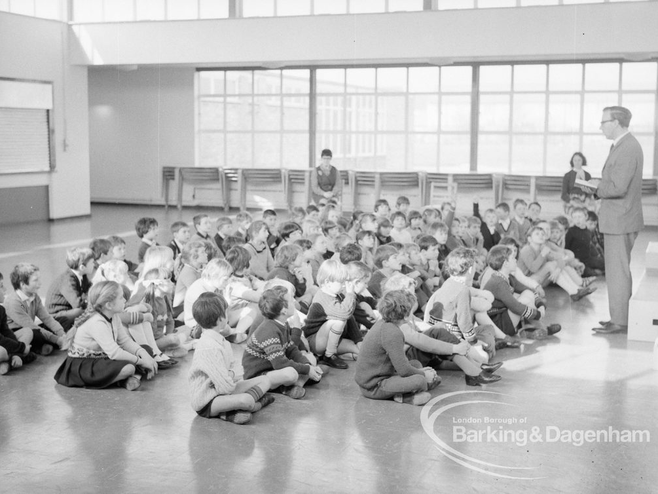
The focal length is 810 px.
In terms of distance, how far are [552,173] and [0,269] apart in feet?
32.6

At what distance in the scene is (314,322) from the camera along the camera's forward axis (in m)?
5.34

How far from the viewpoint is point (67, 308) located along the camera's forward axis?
5903 mm

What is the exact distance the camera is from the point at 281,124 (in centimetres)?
1644

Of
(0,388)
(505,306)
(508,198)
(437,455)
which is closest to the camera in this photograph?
(437,455)

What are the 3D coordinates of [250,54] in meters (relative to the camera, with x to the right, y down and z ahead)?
(-1.37, -3.36, 14.04)

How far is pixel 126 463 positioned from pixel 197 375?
718 mm

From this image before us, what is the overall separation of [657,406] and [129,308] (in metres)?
3.15

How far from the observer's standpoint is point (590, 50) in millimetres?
12170

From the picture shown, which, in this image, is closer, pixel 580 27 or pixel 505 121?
pixel 580 27

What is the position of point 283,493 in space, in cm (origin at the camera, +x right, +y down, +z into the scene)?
(-18, 100, 329)

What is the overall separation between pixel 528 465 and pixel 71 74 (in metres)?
12.6

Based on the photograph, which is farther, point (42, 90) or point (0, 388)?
point (42, 90)

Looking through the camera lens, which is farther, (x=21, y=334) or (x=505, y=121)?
(x=505, y=121)

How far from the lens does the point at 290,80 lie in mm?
16328

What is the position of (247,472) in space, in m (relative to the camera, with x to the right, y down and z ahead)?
(-0.35, 0.98, 3.50)

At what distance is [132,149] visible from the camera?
1710 centimetres

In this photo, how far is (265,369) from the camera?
15.2ft

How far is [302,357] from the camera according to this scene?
4871mm

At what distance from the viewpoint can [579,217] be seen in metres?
8.73

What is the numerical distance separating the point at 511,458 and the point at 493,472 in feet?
0.64

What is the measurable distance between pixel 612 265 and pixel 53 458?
4.42 m

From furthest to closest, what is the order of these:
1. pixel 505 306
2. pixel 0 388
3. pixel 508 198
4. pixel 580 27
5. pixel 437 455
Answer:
pixel 508 198
pixel 580 27
pixel 505 306
pixel 0 388
pixel 437 455
